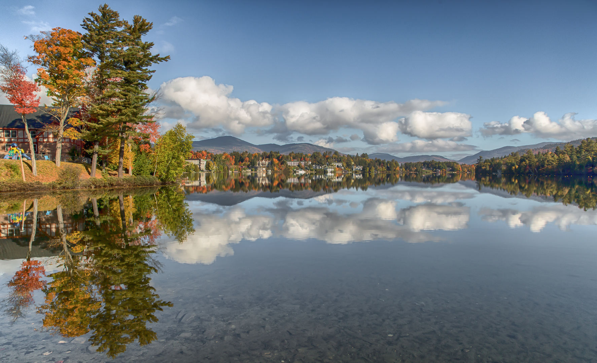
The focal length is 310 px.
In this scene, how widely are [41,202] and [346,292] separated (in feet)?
83.4

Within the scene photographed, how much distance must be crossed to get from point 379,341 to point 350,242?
717 centimetres

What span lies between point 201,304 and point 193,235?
701 centimetres

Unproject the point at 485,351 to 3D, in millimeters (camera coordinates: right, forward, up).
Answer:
(2970, 4902, -2702)

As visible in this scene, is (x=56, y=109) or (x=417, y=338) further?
(x=56, y=109)

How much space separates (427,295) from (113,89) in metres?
38.3

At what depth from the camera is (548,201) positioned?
28344 mm

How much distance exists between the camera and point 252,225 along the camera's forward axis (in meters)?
15.8

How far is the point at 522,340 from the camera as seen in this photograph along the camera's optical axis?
17.1 ft

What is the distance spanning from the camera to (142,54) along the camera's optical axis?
36.2 metres

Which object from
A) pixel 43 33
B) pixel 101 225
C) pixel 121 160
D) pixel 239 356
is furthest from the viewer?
pixel 121 160

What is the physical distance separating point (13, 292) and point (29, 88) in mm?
34143

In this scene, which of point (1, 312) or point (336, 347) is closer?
point (336, 347)

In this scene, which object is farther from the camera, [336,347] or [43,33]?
[43,33]

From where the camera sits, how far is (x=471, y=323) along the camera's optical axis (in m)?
5.77

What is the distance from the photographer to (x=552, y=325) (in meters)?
5.73

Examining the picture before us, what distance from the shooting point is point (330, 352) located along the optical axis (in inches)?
188

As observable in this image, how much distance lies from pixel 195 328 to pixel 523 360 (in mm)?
5268

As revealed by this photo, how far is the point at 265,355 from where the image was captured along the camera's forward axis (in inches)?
184

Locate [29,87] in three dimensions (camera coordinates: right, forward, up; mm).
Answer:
(-27266, 31219, 9498)

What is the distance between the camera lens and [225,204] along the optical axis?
82.8 feet

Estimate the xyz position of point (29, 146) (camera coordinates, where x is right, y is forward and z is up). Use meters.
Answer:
(-39.68, 45.38, 5.18)

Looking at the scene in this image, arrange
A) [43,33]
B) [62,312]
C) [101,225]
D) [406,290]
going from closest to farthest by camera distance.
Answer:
[62,312], [406,290], [101,225], [43,33]
